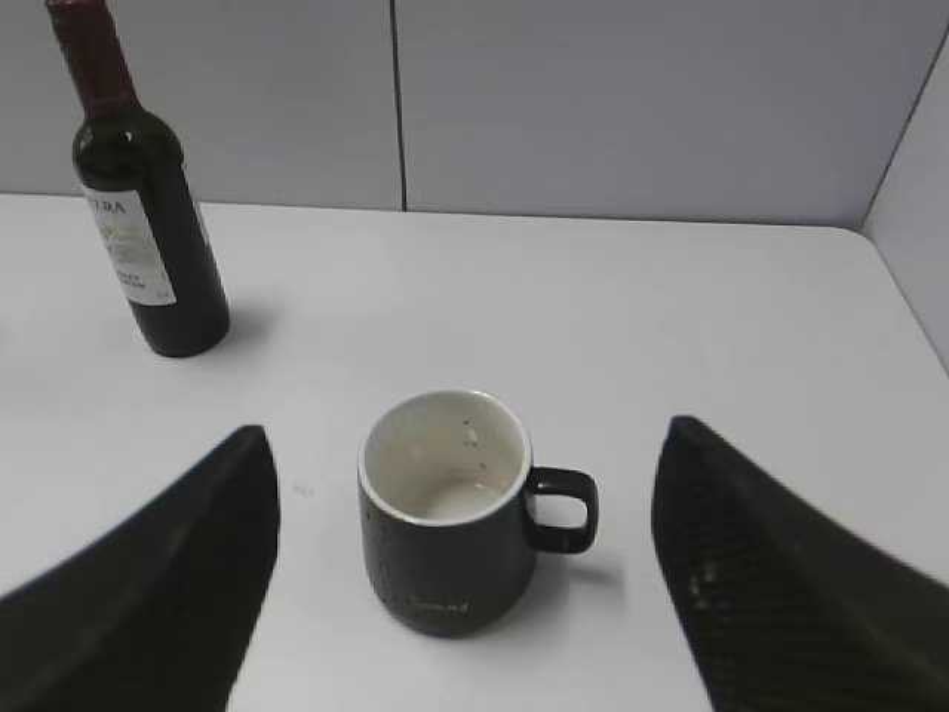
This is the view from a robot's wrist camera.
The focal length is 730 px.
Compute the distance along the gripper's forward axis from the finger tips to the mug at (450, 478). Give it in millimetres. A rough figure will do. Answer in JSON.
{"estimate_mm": 225}
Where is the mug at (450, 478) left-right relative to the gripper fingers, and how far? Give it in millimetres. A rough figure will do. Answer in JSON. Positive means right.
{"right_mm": -8}
